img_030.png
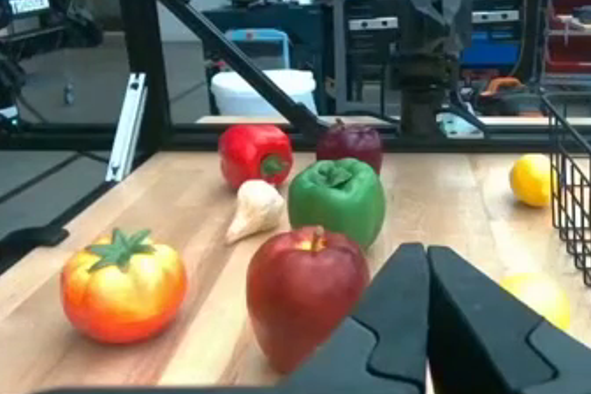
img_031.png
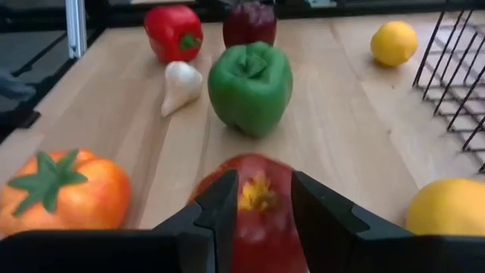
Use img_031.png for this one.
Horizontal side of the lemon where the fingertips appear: left
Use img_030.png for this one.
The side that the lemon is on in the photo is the right.
